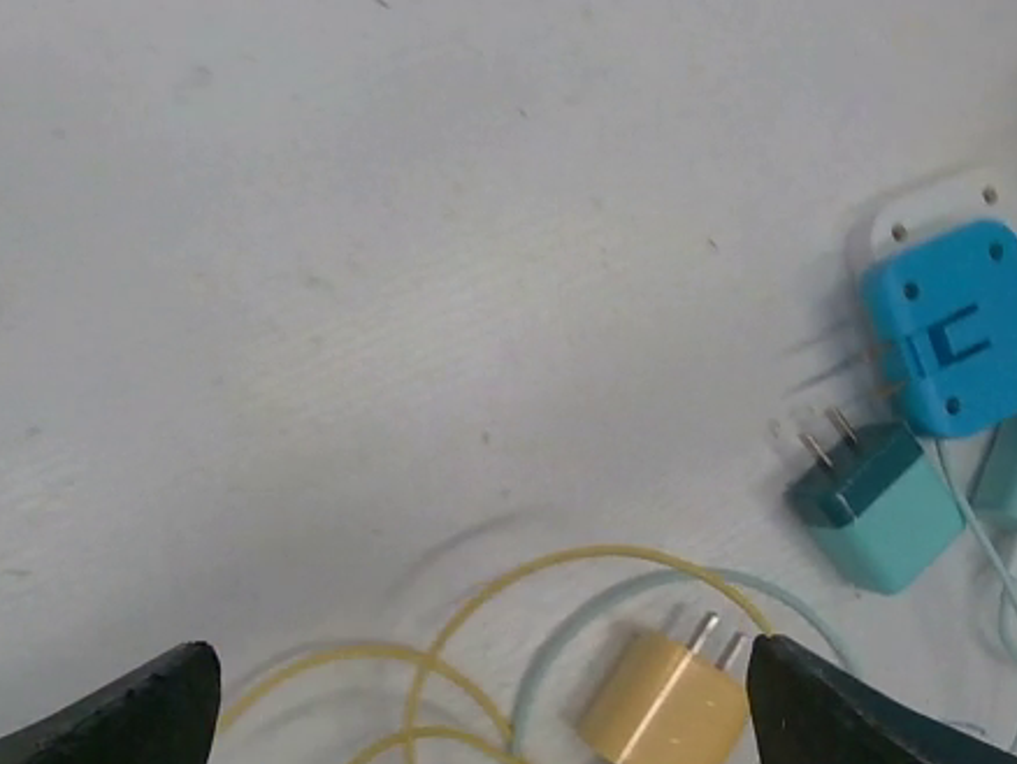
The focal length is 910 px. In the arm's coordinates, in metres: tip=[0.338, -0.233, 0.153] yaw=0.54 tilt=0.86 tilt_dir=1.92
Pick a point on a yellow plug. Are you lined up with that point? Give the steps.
Yellow plug: pixel (667, 718)
Spot straight below the gripper: (405, 576)
Offset right in the picture ≈ 0.076 m
Offset up in the picture ≈ -0.041 m
Picture right, in the arm's axes = (cos(yaw), sin(yaw)) = (cos(0.54), sin(0.54)) = (0.858, 0.514)
Picture up, in the arm's axes = (-sin(yaw), cos(yaw)) = (-0.514, 0.858)
Move = offset right * picture right + offset up * picture up = 0.076 * (0.858, 0.514) + (-0.041) * (-0.514, 0.858) = (0.086, 0.004) m
Target = tip + move = (0.338, -0.233) + (0.086, 0.004) = (0.424, -0.229) m
Length of the move = sqrt(0.086^2 + 0.004^2) = 0.086 m
Lined up (within 0.02 m)? 0.086 >= 0.02, so no
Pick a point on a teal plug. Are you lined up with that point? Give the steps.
Teal plug: pixel (874, 502)
Spot straight below the gripper: (405, 576)
Offset right in the picture ≈ 0.146 m
Offset up in the picture ≈ 0.024 m
Picture right, in the arm's axes = (cos(yaw), sin(yaw)) = (cos(0.54), sin(0.54)) = (0.858, 0.514)
Picture up, in the arm's axes = (-sin(yaw), cos(yaw)) = (-0.514, 0.858)
Move = offset right * picture right + offset up * picture up = 0.146 * (0.858, 0.514) + 0.024 * (-0.514, 0.858) = (0.113, 0.096) m
Target = tip + move = (0.338, -0.233) + (0.113, 0.096) = (0.451, -0.137) m
Length of the move = sqrt(0.113^2 + 0.096^2) = 0.148 m
Lined up (within 0.02 m)? 0.148 >= 0.02, so no
